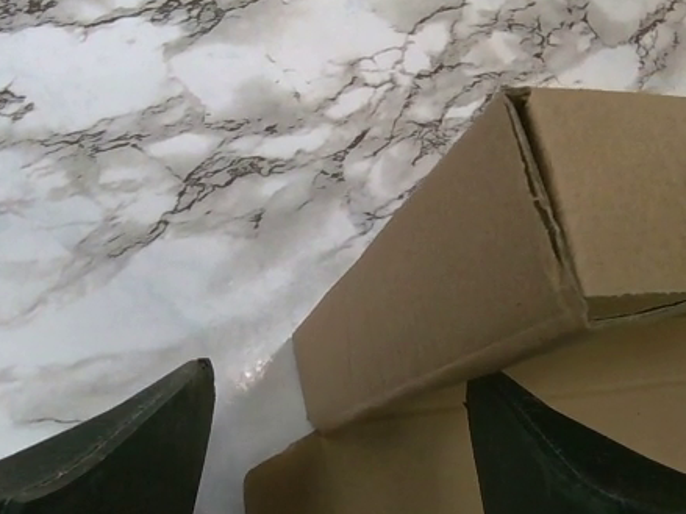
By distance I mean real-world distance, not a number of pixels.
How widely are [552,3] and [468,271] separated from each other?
9.87 inches

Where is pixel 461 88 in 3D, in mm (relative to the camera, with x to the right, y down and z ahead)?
(50, -70, 258)

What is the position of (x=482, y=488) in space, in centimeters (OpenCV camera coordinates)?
(3.0, 5.0, 12.9)

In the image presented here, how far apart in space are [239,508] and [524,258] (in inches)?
5.11

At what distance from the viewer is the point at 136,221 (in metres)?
0.197

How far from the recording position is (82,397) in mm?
172

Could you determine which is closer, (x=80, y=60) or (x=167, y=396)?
(x=167, y=396)

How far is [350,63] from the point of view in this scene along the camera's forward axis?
0.806 ft

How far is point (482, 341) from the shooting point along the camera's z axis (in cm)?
8.8

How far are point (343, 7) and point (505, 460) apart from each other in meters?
0.204

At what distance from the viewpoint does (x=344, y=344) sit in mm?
148

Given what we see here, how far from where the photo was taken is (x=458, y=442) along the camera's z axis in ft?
0.637

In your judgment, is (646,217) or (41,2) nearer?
(646,217)

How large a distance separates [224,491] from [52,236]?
9.2 centimetres

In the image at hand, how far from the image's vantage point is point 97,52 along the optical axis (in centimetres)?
21.6

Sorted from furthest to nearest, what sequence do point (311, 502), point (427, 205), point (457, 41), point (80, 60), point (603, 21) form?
1. point (603, 21)
2. point (457, 41)
3. point (80, 60)
4. point (311, 502)
5. point (427, 205)

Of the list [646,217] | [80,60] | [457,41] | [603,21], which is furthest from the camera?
[603,21]

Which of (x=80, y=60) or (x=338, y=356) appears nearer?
(x=338, y=356)

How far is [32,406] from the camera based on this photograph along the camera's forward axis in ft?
0.551

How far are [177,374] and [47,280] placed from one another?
0.072 m

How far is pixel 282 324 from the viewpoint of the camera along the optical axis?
7.76 inches

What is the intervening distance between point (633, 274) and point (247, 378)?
13.5 cm

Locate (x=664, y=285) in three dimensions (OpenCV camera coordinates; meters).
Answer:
(0.041, 0.004, 0.076)
